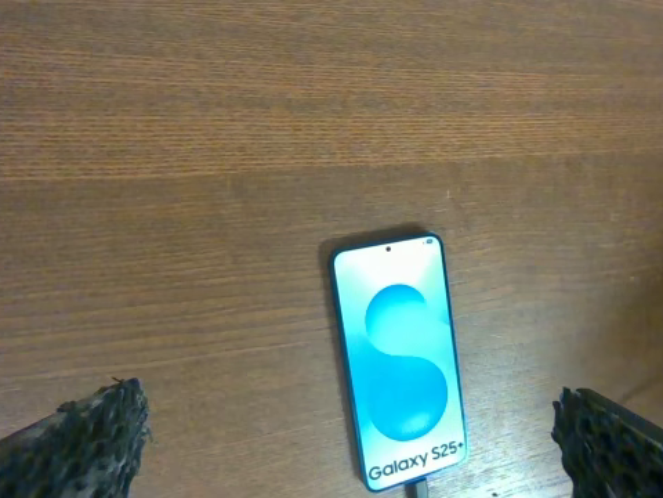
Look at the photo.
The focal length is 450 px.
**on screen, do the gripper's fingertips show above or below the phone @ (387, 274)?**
below

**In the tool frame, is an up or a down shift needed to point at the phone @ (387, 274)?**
down

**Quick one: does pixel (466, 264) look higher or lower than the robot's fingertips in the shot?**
higher

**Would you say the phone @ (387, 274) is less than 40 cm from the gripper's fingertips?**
yes

